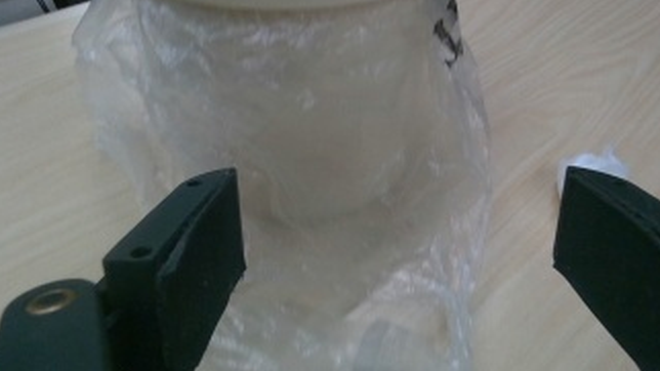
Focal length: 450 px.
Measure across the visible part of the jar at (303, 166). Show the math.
True size ≈ 21.9 cm
Opposite edges: (121, 166), (488, 166)
Apparent size = 488 − 121 = 367 px
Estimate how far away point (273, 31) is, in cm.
15.3
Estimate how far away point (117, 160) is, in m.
0.267
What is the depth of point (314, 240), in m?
0.227
